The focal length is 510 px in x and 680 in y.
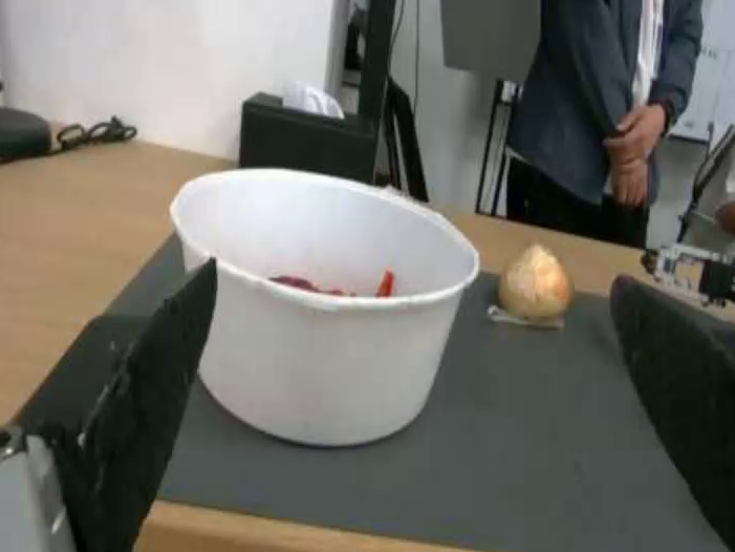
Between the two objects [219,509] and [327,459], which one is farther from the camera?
[327,459]

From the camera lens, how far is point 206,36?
841mm

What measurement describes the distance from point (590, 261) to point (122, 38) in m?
0.800

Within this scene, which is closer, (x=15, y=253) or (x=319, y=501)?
(x=319, y=501)

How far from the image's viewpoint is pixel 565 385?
1.522 ft

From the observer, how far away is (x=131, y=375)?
0.287 ft

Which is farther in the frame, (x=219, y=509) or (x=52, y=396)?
(x=219, y=509)

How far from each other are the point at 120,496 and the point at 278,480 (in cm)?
23.6

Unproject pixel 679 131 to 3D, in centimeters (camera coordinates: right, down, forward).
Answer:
(177.8, -61.4, 288.9)

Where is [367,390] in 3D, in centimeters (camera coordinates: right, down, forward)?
(0.0, 5.5, 32.3)

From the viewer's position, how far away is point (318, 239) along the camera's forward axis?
0.490 metres

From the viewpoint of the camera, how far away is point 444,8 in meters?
2.043

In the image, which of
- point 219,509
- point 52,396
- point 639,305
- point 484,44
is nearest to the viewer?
point 52,396

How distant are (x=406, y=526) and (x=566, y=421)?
187mm

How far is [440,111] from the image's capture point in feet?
9.857

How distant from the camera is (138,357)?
90 mm

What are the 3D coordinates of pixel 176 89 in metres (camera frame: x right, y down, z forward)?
(-0.318, -0.232, 0.861)

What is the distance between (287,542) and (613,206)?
1.178 meters

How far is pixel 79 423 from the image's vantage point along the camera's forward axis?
7.6 centimetres

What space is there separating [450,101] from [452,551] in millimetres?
2869

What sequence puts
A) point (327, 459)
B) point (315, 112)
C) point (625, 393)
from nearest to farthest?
point (327, 459), point (625, 393), point (315, 112)

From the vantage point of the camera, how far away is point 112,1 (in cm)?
82.5

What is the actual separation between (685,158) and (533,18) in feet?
5.839
